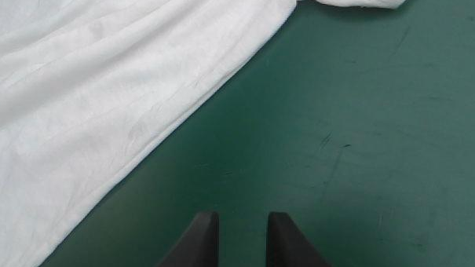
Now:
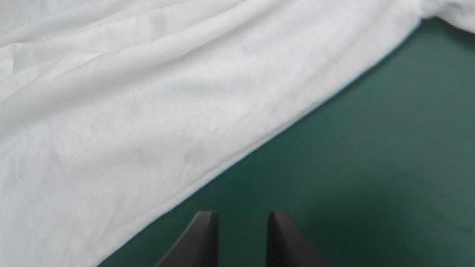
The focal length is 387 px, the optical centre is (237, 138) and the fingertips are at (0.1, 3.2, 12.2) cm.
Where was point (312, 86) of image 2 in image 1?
[224, 61]
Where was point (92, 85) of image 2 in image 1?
[43, 89]
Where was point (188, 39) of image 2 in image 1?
[122, 39]
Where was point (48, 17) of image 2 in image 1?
out of view
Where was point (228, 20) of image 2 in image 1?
[153, 19]
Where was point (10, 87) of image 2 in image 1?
out of view
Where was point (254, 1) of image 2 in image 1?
[174, 2]
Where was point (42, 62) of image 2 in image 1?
out of view
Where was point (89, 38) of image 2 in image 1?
[38, 50]
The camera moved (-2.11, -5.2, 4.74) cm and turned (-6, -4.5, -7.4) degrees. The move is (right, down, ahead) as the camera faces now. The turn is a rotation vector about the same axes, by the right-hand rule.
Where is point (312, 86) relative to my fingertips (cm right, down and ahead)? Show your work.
Same point in image 1: (224, 61)
Lens distortion: small
Without the rotation = (224, 61) rotated by (6, 4.5, 7.4) degrees = (267, 19)
Disparity in y = 19 - 86 = -67 px
Pixels from centre = 19 - 138 = -119 px
Depth = (focal length * move down - pixels from centre * move ahead) / disparity = (387 * (-5.2) - (-119) * 4.74) / (-67) = (-2012.4 - (-564.06)) / (-67) = -1448.34 / (-67) = 21.6 cm
Right of the camera = (x - centre x) * depth / focal length = (312 - 237) * 21.6 / 387 = 4.2 cm
Down from the camera = (y - centre y) * depth / focal length = (86 - 138) * 21.6 / 387 = -2.9 cm
From the fingertips = (right, down, depth) - fingertips = (4.2, -2.9, 21.6) - (0.1, 3.2, 12.2) = (4.1, -6.1, 9.4) cm
Between the fingers? no
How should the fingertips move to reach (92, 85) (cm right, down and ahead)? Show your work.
Same point in image 1: (43, 89)
Lens distortion: small
Without the rotation = (43, 89) rotated by (6, 4.5, 7.4) degrees = (86, 27)
Disparity in y = 27 - 85 = -58 px
Pixels from centre = 27 - 138 = -111 px
Depth = (focal length * move down - pixels from centre * move ahead) / disparity = (387 * (-5.2) - (-111) * 4.74) / (-58) = (-2012.4 - (-526.14)) / (-58) = -1486.26 / (-58) = 25.6 cm
Right of the camera = (x - centre x) * depth / focal length = (92 - 237) * 25.6 / 387 = -9.6 cm
Down from the camera = (y - centre y) * depth / focal length = (85 - 138) * 25.6 / 387 = -3.5 cm
From the fingertips = (right, down, depth) - fingertips = (-9.6, -3.5, 25.6) - (0.1, 3.2, 12.2) = (-9.7, -6.7, 13.4) cm
Between the fingers? no
